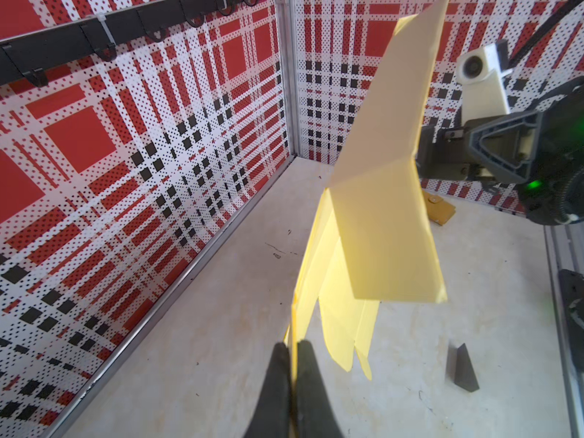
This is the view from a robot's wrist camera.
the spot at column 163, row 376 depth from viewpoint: 46 cm
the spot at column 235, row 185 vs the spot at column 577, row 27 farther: the spot at column 235, row 185
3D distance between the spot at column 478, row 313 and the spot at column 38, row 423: 83 cm
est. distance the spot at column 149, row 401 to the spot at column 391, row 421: 41 cm
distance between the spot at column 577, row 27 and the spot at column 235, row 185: 78 cm
